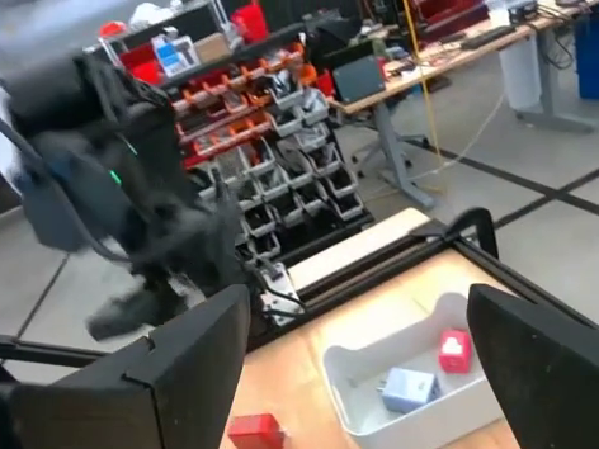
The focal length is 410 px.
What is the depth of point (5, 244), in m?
5.04
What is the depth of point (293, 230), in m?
2.40
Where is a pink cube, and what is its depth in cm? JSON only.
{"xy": [456, 341], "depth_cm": 50.0}
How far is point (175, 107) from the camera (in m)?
2.02
